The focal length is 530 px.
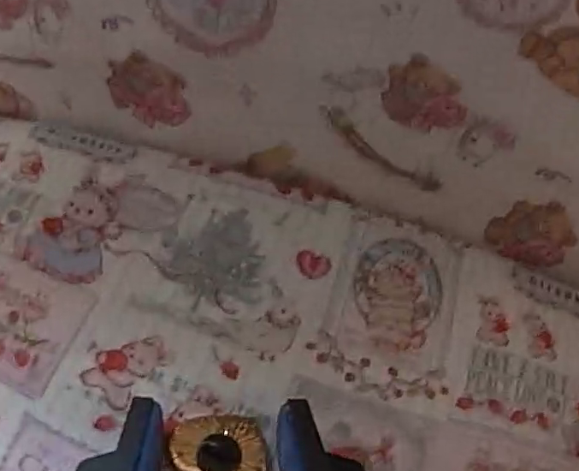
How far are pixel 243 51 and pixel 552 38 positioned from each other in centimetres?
8.1

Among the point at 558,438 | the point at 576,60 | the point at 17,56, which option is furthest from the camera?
the point at 17,56

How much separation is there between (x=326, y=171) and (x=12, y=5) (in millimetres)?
114

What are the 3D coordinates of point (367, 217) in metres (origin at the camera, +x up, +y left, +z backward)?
(0.006, -0.025, -0.166)

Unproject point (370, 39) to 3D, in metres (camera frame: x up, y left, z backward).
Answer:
(0.049, -0.021, -0.124)

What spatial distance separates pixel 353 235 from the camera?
0.530ft

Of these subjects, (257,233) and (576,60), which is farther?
(257,233)

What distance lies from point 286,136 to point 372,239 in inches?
1.61

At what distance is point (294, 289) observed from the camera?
148 mm

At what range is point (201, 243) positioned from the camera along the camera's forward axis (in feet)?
0.504

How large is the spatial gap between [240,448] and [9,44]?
5.76 inches

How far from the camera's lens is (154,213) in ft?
0.519

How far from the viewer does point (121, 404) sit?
0.121 meters

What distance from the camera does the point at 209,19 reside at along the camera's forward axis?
0.131m

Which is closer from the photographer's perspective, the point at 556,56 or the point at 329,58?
the point at 556,56

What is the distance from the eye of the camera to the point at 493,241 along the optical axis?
0.529ft

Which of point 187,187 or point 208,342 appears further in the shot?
point 187,187

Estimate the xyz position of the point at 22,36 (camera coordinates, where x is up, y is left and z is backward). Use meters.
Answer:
(0.067, 0.085, -0.147)

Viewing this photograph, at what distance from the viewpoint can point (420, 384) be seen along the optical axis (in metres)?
0.135

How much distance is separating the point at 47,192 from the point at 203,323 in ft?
0.231

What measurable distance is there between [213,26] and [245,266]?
0.225ft

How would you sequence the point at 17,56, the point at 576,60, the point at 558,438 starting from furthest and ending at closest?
the point at 17,56
the point at 558,438
the point at 576,60

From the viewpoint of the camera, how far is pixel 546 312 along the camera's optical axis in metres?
0.152
